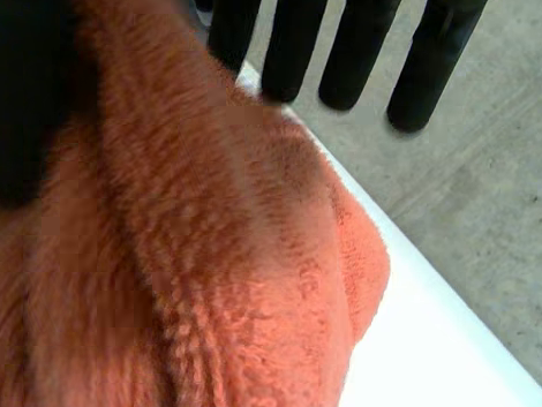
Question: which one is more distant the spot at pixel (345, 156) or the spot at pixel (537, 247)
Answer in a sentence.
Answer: I'd go with the spot at pixel (345, 156).

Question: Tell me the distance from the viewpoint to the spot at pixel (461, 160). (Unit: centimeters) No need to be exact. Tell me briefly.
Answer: Depth: 63 centimetres.

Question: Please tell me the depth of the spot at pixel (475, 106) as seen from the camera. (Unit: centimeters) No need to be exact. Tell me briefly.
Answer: Maybe 62 centimetres.

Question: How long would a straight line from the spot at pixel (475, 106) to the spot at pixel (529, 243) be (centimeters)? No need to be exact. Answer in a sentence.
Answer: I'd say 19 centimetres.

